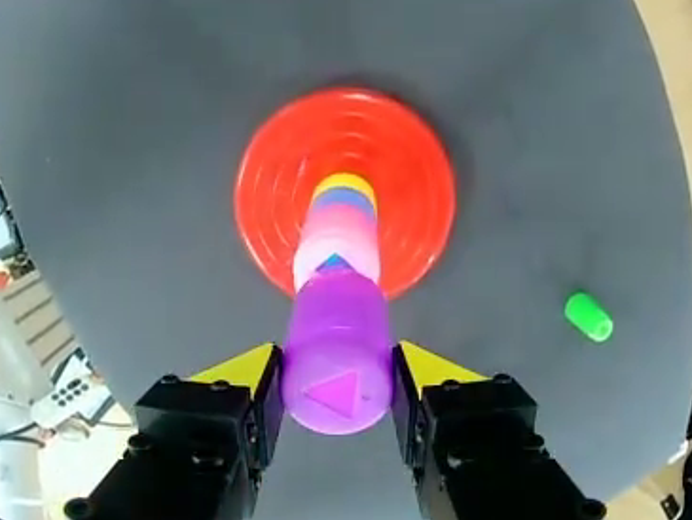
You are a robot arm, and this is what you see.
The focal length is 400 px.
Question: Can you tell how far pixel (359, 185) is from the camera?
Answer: 27.0 centimetres.

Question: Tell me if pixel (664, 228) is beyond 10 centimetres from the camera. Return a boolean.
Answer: True

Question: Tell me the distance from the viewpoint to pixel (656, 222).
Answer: 31.5 centimetres.

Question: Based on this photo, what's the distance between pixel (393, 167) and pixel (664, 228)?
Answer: 29.8 centimetres.

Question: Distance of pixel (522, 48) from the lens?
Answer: 26.9 centimetres.

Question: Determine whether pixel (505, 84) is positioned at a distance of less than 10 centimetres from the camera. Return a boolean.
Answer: False

